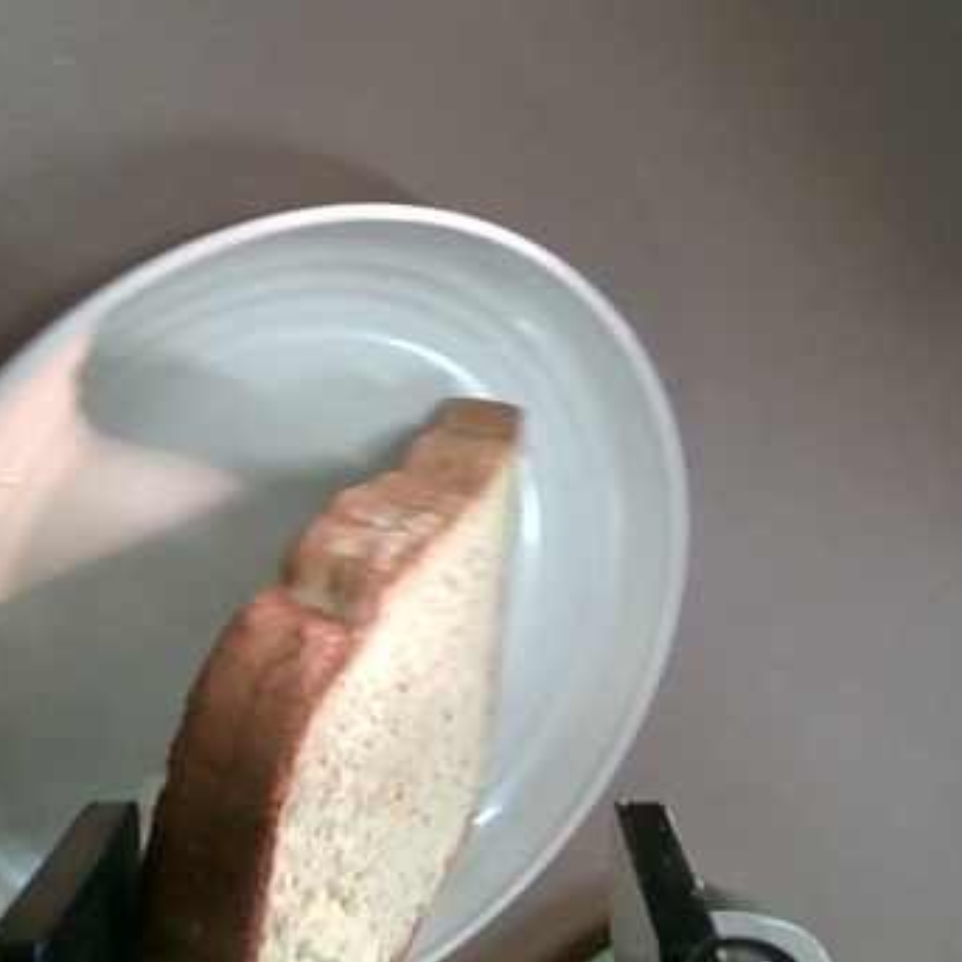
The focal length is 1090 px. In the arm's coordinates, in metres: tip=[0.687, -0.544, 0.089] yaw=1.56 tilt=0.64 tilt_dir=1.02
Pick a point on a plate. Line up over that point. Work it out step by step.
Plate: at (127, 481)
Where the gripper would land: (364, 832)
Error right in the picture ≈ -0.004 m
Error up in the picture ≈ 0.026 m
Picture right, in the arm's axes = (cos(yaw), sin(yaw)) = (cos(1.56), sin(1.56)) = (0.011, 1.000)
Picture up, in the arm's axes = (-sin(yaw), cos(yaw)) = (-1.000, 0.011)
Move = error right · picture right + error up · picture up = -0.004 · (0.011, 1.000) + 0.026 · (-1.000, 0.011) = (-0.026, -0.004) m
Target = tip + move = (0.687, -0.544) + (-0.026, -0.004) = (0.661, -0.548) m
Length of the move = √((-0.026)² + (-0.004)²) = 0.026 m
Lined up before moving (within 0.02 m)? 0.026 ≥ 0.02, so no
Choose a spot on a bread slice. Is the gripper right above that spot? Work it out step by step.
Bread slice: at (332, 747)
Where the gripper would land: (364, 832)
Error right in the picture ≈ -0.006 m
Error up in the picture ≈ 0.021 m
Picture right, in the arm's axes = (cos(yaw), sin(yaw)) = (cos(1.56), sin(1.56)) = (0.011, 1.000)
Picture up, in the arm's axes = (-sin(yaw), cos(yaw)) = (-1.000, 0.011)
Move = error right · picture right + error up · picture up = -0.006 · (0.011, 1.000) + 0.021 · (-1.000, 0.011) = (-0.021, -0.006) m
Target = tip + move = (0.687, -0.544) + (-0.021, -0.006) = (0.666, -0.550) m
Length of the move = √((-0.021)² + (-0.006)²) = 0.022 m
Lined up (within 0.02 m)? 0.022 ≥ 0.02, so no
